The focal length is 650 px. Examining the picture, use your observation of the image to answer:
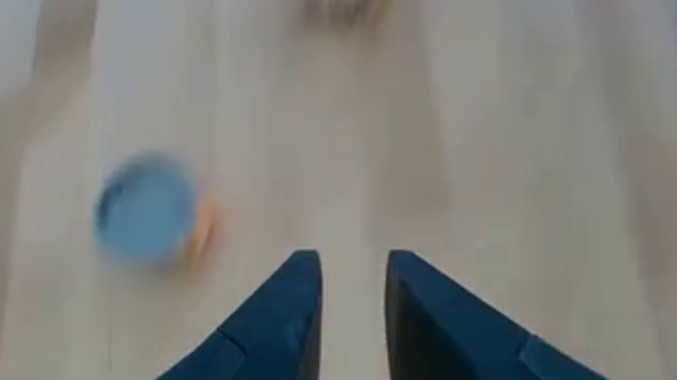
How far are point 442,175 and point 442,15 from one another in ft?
0.358

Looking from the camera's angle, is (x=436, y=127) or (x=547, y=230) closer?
(x=547, y=230)

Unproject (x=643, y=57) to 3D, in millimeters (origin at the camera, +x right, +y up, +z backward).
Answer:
(179, 78, -393)

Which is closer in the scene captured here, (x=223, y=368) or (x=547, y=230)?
(x=223, y=368)

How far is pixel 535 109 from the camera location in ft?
1.285

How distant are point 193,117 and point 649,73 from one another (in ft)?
0.916

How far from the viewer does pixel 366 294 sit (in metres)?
0.372

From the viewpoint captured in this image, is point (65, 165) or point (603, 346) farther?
point (65, 165)

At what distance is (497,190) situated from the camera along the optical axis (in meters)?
0.380

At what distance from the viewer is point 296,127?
16.18 inches

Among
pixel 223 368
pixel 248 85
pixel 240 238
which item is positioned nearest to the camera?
pixel 223 368

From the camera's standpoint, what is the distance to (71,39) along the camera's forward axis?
1.510ft

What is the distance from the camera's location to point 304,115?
413 millimetres

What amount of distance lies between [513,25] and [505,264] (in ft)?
0.496

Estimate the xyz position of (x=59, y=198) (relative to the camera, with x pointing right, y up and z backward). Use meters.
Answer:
(-0.186, -0.005, -0.420)

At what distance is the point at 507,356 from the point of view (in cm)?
7.1

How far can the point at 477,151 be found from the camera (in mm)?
389

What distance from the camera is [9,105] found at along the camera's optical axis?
1.476 ft

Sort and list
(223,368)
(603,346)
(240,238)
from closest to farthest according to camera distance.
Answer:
(223,368), (603,346), (240,238)

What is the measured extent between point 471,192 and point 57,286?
262mm

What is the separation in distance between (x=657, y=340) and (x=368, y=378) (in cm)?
14.9

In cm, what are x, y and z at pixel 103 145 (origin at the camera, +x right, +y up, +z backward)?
(-15.9, 3.0, -42.8)

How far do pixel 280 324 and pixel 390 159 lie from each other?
32.3 centimetres
